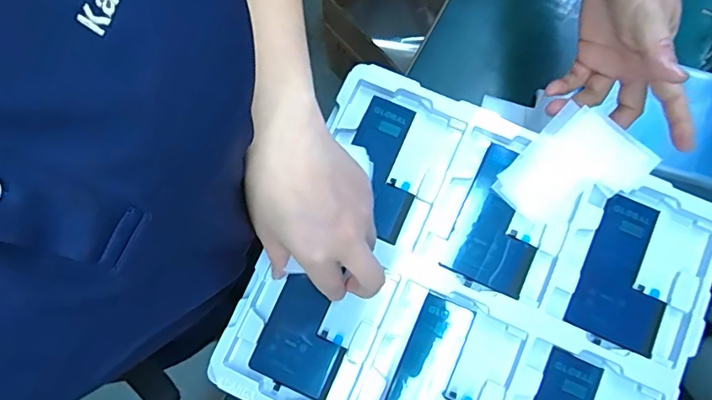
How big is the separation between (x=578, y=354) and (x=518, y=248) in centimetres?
8.7

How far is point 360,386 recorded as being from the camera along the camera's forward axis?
37.3 centimetres

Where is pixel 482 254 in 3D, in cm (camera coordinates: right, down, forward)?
(9.9, 4.2, 38.7)

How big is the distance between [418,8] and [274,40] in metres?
0.98

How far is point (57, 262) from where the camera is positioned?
0.18m

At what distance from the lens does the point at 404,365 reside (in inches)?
14.73

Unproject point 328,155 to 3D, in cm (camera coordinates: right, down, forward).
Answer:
(-1.8, -2.9, 32.2)

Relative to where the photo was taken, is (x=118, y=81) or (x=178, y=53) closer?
(x=118, y=81)

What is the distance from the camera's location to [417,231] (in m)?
0.39

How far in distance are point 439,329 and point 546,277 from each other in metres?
0.09

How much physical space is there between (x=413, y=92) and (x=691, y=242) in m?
0.24

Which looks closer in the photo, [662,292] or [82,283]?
[82,283]

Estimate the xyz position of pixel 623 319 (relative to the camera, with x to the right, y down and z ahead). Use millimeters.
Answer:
(199, 89, 370)

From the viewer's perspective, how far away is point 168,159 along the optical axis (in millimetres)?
202

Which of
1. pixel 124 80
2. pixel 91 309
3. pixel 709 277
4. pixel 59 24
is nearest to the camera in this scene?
pixel 59 24

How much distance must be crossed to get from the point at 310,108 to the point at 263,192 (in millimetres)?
62

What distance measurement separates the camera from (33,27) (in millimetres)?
149

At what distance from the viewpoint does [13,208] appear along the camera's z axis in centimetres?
15.9

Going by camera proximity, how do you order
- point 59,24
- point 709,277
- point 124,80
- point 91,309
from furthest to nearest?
point 709,277, point 91,309, point 124,80, point 59,24

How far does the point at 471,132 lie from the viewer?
402mm

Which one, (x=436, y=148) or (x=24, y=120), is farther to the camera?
(x=436, y=148)

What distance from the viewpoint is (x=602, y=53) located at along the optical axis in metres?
0.41

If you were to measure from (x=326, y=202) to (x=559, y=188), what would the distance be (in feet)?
0.63
